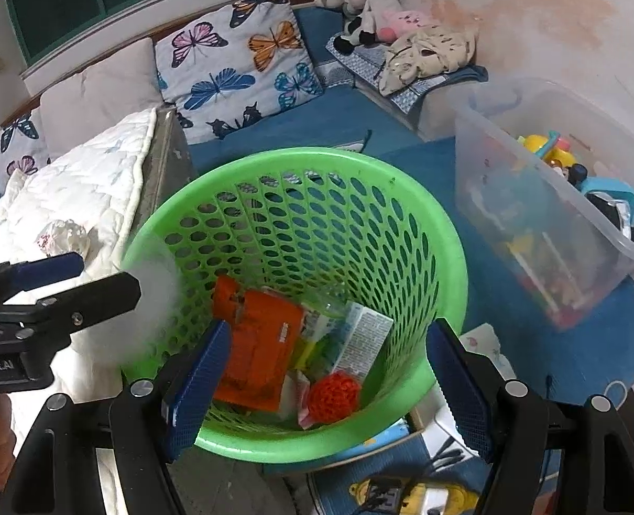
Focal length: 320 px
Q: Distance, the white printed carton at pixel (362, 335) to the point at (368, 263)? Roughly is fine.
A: 8 cm
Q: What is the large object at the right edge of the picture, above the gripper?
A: A clear plastic storage bin
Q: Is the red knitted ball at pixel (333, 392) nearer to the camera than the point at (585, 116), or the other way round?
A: the red knitted ball at pixel (333, 392)
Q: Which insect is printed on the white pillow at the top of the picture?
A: Butterfly
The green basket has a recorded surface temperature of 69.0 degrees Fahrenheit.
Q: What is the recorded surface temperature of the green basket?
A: The recorded surface temperature of the green basket is 69.0 degrees Fahrenheit.
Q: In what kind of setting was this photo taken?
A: It was taken in a cluttered indoor living space with blue-covered seating.
